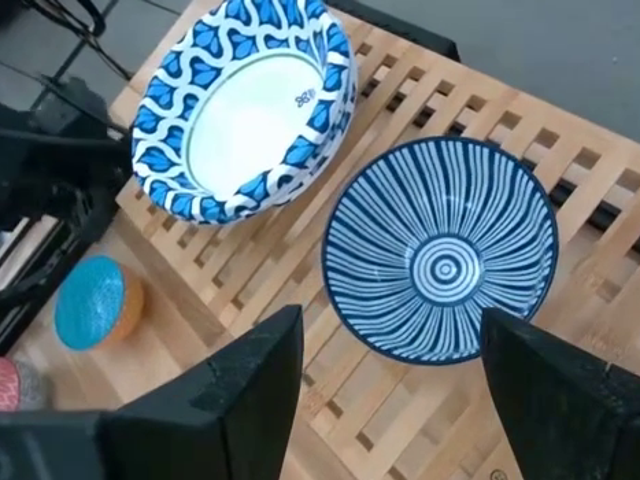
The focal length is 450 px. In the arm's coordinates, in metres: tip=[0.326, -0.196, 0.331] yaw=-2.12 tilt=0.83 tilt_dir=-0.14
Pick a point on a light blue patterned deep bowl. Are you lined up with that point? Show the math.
Light blue patterned deep bowl: at (440, 239)
Where the gripper would land, going straight down: (491, 385)
Gap right in the image: about -0.018 m
Gap up in the image: about 0.085 m
Image right, in the arm's axes = (cos(yaw), sin(yaw)) = (cos(-2.12), sin(-2.12)) = (-0.522, -0.853)
Image up, in the arm's axes = (-sin(yaw), cos(yaw)) = (0.853, -0.522)
Move = gap right * image right + gap up * image up = -0.018 * (-0.522, -0.853) + 0.085 * (0.853, -0.522) = (0.082, -0.029) m
Goal = tip + move = (0.326, -0.196) + (0.082, -0.029) = (0.408, -0.225) m
Distance to move = sqrt(0.082^2 + (-0.029)^2) = 0.087 m
Lined up (within 0.02 m)? 0.087 >= 0.02, so no
